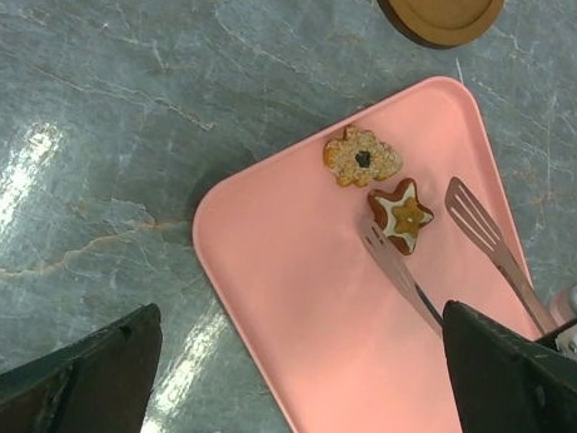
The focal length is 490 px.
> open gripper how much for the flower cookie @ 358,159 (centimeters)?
Roughly 3.8cm.
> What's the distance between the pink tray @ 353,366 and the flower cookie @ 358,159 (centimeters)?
About 14.3cm apart.
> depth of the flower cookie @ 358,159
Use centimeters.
31.6cm from the camera.
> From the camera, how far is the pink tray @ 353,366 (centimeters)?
Its depth is about 34.7cm.
